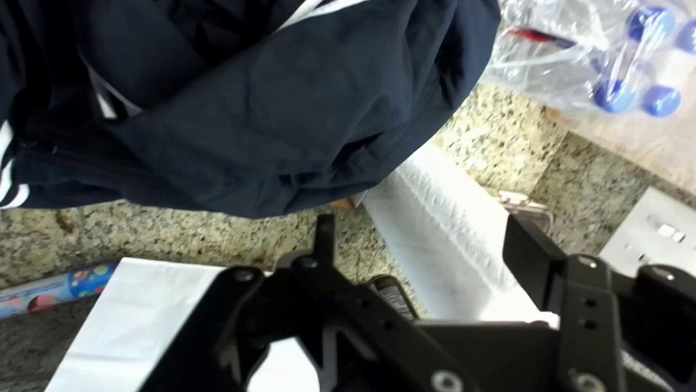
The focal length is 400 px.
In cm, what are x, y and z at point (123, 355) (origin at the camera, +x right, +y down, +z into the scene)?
(-21.3, 14.8, 37.5)

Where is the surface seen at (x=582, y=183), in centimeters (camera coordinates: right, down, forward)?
(34.8, -2.1, 59.9)

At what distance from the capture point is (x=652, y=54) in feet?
1.23

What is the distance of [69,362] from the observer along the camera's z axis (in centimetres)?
35.3

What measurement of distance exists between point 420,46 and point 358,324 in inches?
11.51

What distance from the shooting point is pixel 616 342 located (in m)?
0.08

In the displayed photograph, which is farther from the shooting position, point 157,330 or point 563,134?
point 563,134

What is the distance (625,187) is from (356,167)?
40.2 centimetres

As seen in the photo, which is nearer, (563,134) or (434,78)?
(434,78)

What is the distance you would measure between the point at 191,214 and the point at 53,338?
23.7cm

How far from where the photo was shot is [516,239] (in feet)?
0.50

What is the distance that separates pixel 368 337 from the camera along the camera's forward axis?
82 mm

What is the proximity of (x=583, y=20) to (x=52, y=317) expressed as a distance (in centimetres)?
70.6

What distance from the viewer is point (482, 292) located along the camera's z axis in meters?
0.34

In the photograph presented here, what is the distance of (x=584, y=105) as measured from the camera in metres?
0.41

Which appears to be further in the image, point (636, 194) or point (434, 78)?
point (636, 194)

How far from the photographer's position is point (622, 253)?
534 millimetres
